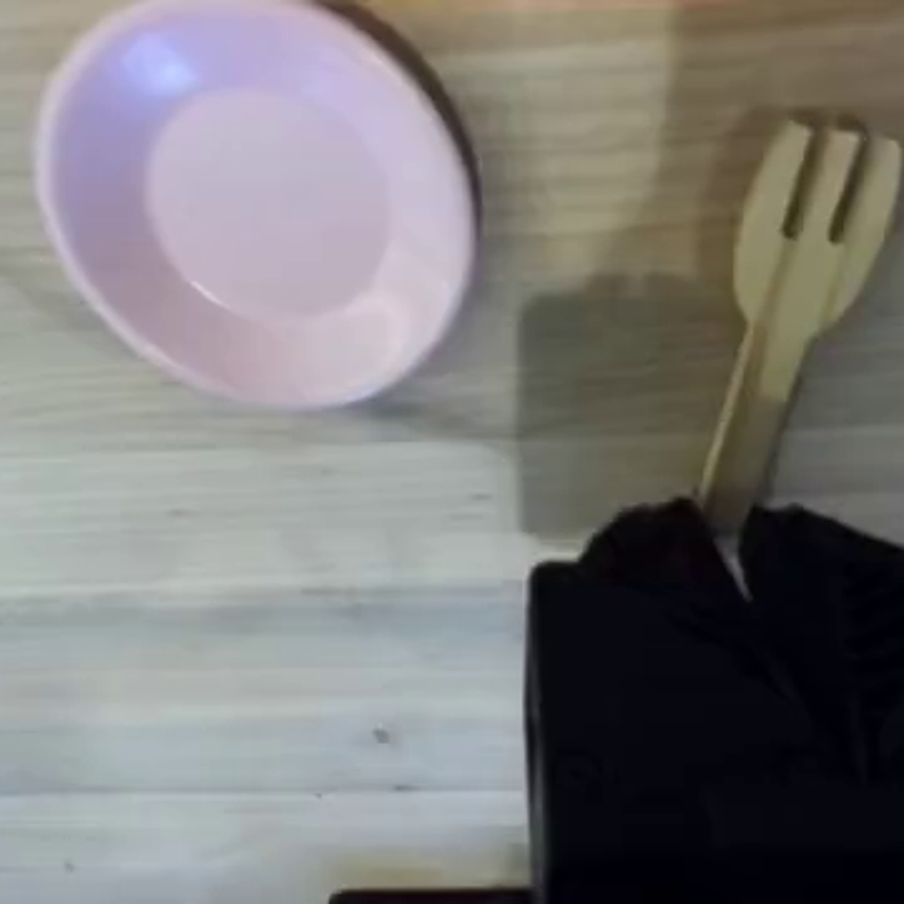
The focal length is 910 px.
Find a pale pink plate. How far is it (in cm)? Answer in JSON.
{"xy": [257, 189], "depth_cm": 17.2}
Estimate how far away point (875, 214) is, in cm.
18.2
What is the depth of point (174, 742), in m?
0.284
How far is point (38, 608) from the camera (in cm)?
25.0
